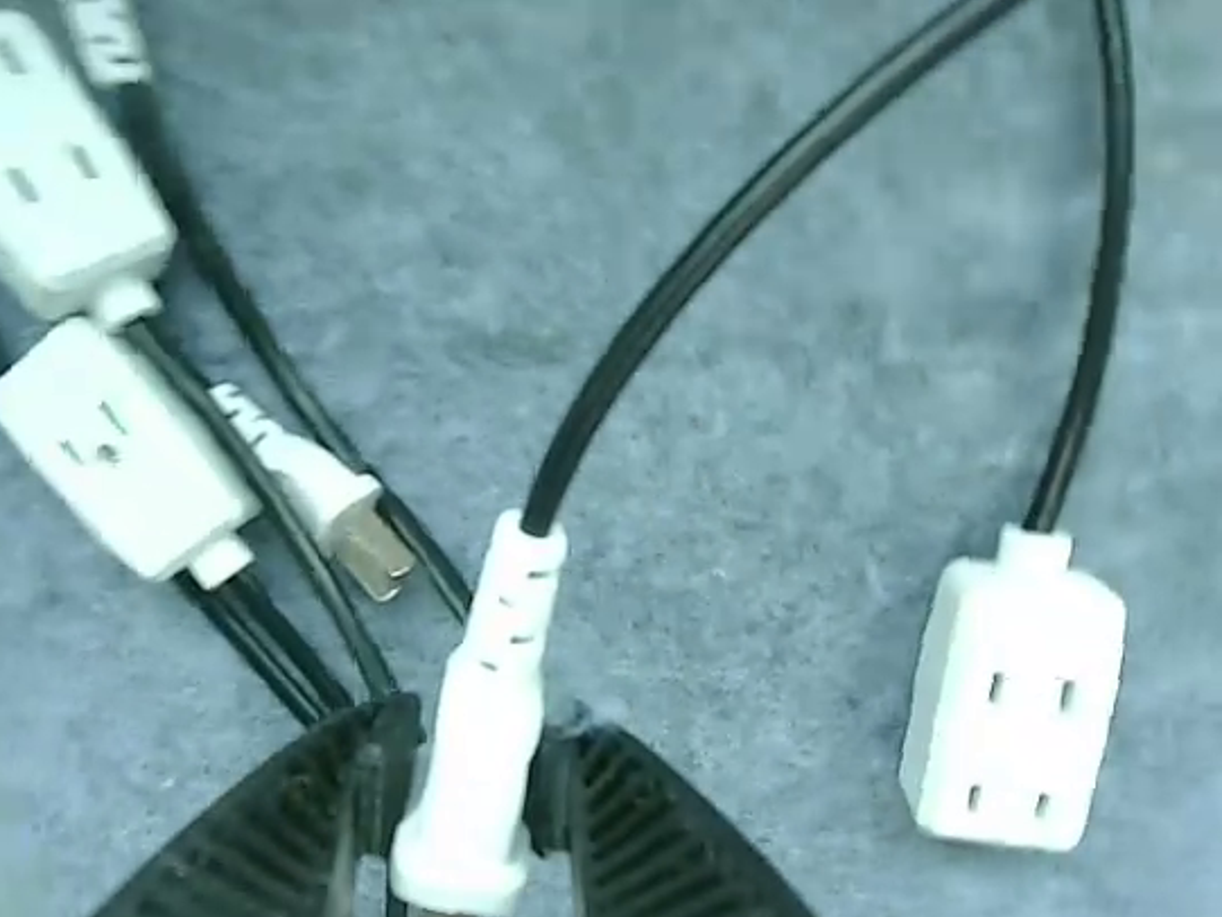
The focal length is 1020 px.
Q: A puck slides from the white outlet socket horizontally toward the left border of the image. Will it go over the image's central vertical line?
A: yes
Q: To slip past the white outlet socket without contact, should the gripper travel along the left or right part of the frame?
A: left
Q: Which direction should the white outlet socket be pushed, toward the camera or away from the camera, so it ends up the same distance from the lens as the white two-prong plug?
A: toward the camera
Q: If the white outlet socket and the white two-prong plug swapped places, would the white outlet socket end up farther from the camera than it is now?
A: no
